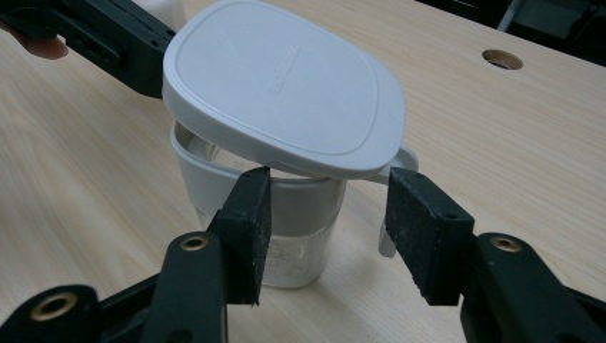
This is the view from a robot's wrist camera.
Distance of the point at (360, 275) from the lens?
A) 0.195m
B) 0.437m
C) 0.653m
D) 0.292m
A) 0.195m
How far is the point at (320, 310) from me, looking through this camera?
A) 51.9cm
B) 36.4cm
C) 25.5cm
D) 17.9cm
D) 17.9cm
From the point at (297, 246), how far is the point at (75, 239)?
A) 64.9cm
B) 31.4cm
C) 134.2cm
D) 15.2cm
D) 15.2cm
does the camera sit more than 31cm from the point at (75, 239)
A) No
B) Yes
A) No
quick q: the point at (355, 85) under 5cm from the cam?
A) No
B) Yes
A) No
